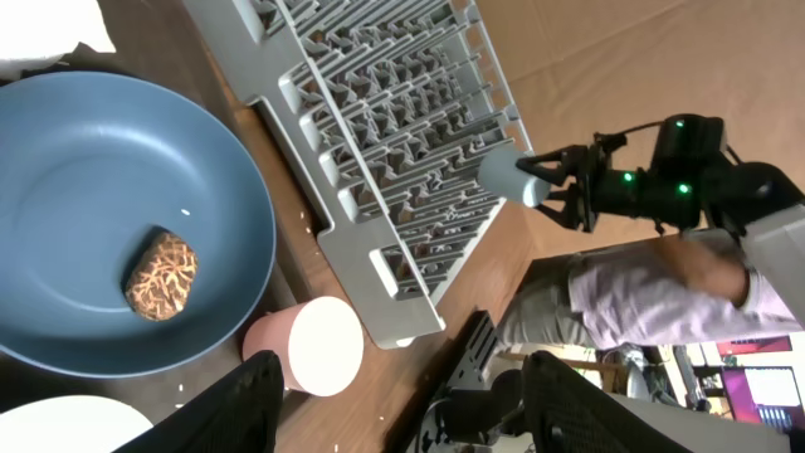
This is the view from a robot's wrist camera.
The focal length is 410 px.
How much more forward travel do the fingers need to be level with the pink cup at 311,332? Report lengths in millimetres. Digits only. 175
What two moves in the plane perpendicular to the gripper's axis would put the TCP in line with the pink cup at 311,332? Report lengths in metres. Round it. left: 0.07 / down: 0.14
